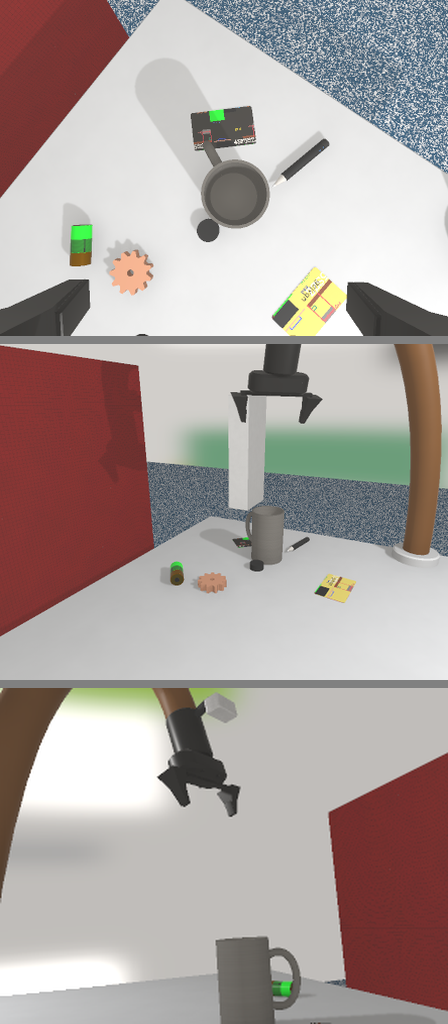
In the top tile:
| range to the card located at column 223, row 127 from gripper tips | 32.6cm |
| left/right shift for the marker located at column 302, row 161 | right: 11.0cm |
| sideways alignment to the gear located at column 127, row 276 | left: 11.6cm |
| measured depth of the cap located at column 208, row 230 | 40.4cm |
